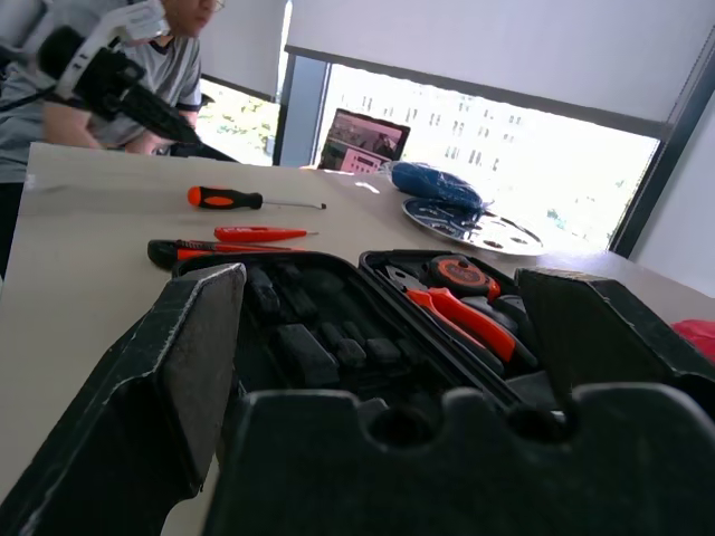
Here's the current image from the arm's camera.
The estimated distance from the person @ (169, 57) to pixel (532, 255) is 86.3 cm.
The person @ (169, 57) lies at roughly 96.6 cm from the camera.
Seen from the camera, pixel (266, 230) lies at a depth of 43.4 cm.
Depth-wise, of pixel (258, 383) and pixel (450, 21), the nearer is pixel (258, 383).
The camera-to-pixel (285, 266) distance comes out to 34.0 cm.
